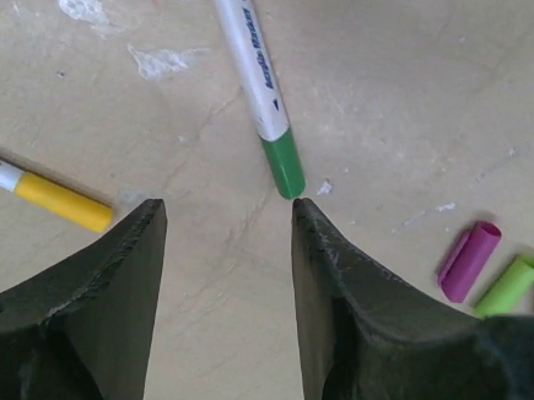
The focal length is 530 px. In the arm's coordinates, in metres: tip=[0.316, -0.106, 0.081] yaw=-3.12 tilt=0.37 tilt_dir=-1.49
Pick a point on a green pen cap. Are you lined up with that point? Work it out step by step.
Green pen cap: at (282, 153)
Going straight down, the gripper lands at: (244, 102)
Error right in the picture ~ 0.016 m
Error up in the picture ~ -0.018 m
Picture right, in the arm's axes = (cos(yaw), sin(yaw)) = (cos(-3.12), sin(-3.12)) = (-1.000, -0.022)
Picture up, in the arm's axes = (-sin(yaw), cos(yaw)) = (0.022, -1.000)
Move = error right * picture right + error up * picture up = 0.016 * (-1.000, -0.022) + (-0.018) * (0.022, -1.000) = (-0.016, 0.018) m
New position = tip + move = (0.316, -0.106) + (-0.016, 0.018) = (0.300, -0.088) m
Length of the move = sqrt((-0.016)**2 + 0.018**2) = 0.024 m
Lined up (within 0.02 m)? 0.024 >= 0.02, so no
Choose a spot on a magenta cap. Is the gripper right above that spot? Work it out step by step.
Magenta cap: at (478, 242)
Going straight down, the gripper lands at: (244, 102)
Error right in the picture ~ 0.103 m
Error up in the picture ~ -0.063 m
Picture right, in the arm's axes = (cos(yaw), sin(yaw)) = (cos(-3.12), sin(-3.12)) = (-1.000, -0.022)
Picture up, in the arm's axes = (-sin(yaw), cos(yaw)) = (0.022, -1.000)
Move = error right * picture right + error up * picture up = 0.103 * (-1.000, -0.022) + (-0.063) * (0.022, -1.000) = (-0.104, 0.061) m
New position = tip + move = (0.316, -0.106) + (-0.104, 0.061) = (0.212, -0.045) m
Length of the move = sqrt((-0.104)**2 + 0.061**2) = 0.121 m
Lined up (within 0.02 m)? 0.121 >= 0.02, so no
